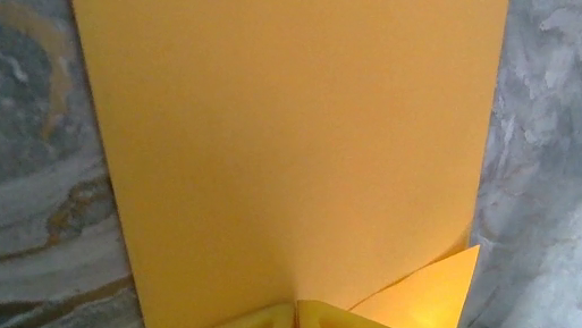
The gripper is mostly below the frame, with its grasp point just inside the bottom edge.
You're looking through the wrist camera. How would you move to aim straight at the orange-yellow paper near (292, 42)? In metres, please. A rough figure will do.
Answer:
Left: 0.00 m and up: 0.06 m.
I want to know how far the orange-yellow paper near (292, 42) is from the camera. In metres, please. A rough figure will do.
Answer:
Approximately 0.07 m.
